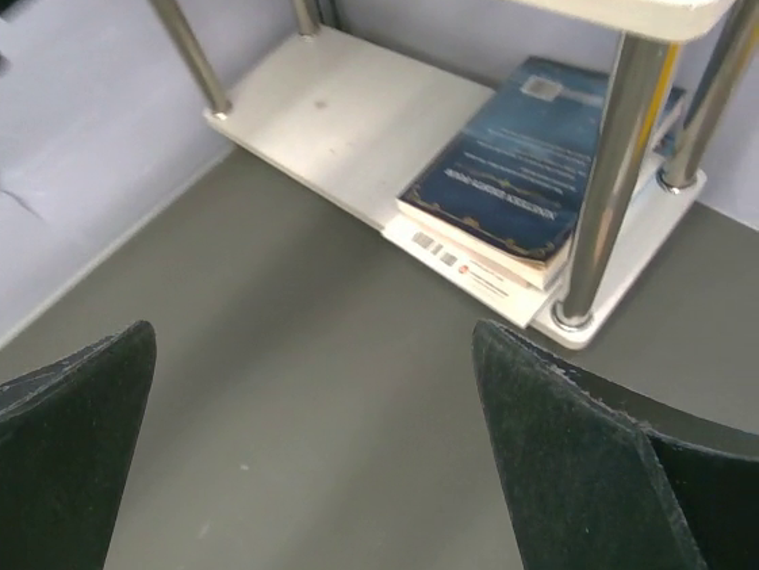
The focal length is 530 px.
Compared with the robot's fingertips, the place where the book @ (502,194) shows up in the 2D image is higher.
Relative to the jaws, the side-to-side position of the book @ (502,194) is 15.0 cm to the right.
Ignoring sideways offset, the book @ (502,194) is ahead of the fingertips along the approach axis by 24.1 cm.
